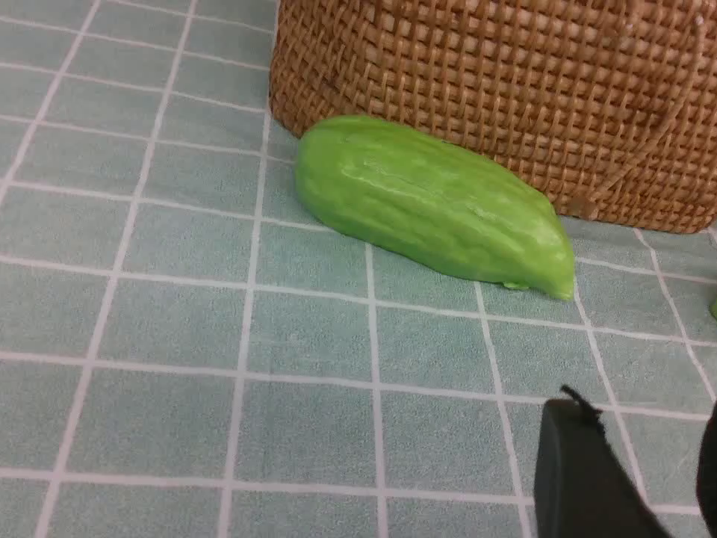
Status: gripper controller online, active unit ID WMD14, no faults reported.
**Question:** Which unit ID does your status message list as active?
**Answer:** WMD14

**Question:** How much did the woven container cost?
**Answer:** I can't tell from the photo.

**Question:** Which is at a greater distance from the camera, the point @ (431, 202) or pixel (137, 58)?
**Answer:** pixel (137, 58)

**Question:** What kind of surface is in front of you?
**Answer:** It's a flat grey-green surface with a grid of pale lines, like a checked cloth.

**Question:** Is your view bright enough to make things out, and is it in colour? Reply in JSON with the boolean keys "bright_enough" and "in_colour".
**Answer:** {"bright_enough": true, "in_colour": true}

